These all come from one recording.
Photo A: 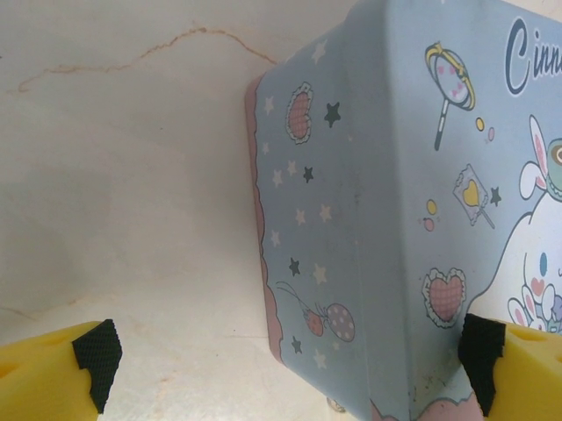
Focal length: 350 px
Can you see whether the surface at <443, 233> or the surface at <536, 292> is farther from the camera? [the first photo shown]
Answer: The surface at <536, 292>.
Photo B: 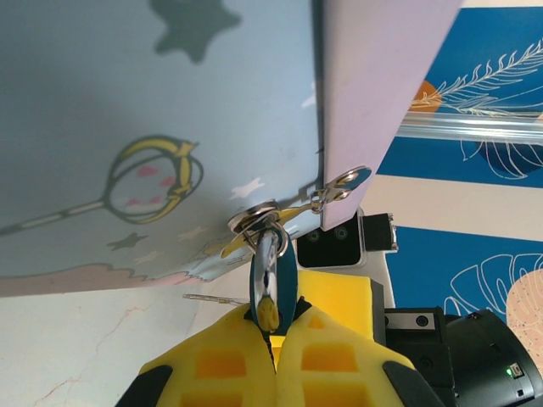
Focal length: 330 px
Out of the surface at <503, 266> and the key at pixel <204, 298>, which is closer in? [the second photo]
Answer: The key at pixel <204, 298>.
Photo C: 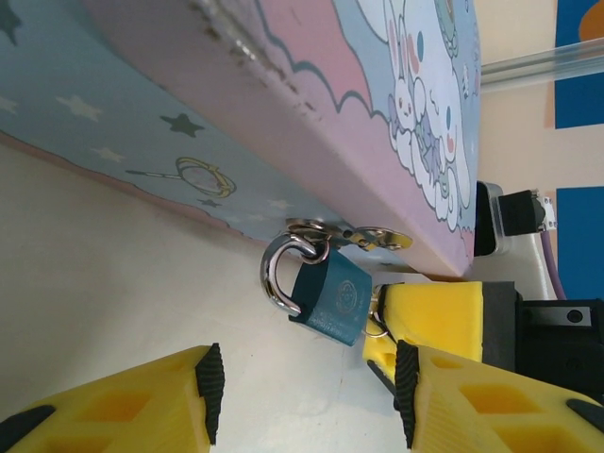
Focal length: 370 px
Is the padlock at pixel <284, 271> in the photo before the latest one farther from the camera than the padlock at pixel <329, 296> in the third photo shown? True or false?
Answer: False.
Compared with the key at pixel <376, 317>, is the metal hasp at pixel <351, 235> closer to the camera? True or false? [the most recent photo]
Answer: True.
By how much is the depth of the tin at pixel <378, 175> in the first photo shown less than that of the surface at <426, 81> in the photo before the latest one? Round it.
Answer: 0.55 metres.
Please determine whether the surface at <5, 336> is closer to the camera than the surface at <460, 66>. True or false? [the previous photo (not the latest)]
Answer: True.
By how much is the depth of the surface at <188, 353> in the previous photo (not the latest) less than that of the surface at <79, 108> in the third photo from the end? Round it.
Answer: 0.04 metres.
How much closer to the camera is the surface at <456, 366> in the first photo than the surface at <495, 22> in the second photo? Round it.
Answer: 0.41 metres.
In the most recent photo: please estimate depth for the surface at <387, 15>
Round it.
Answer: Around 0.08 metres.
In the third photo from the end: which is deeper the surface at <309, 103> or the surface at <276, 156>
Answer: The surface at <276, 156>.
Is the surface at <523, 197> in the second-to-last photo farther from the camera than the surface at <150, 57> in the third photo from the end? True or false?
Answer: True.
